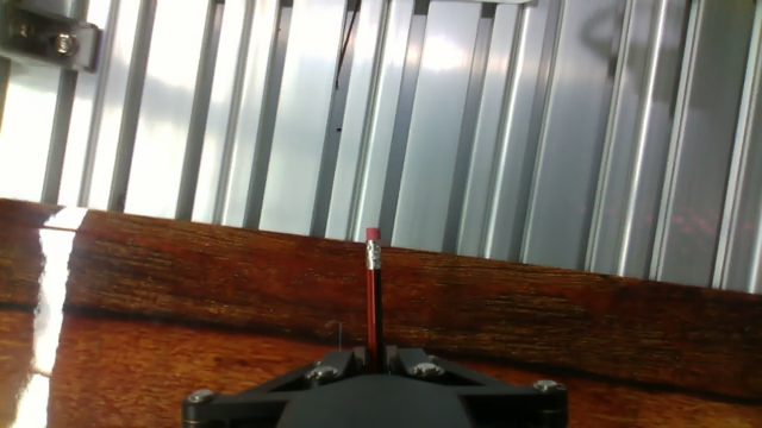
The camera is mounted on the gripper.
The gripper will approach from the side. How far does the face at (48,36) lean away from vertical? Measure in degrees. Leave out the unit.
53
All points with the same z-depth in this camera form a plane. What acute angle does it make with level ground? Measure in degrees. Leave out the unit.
1
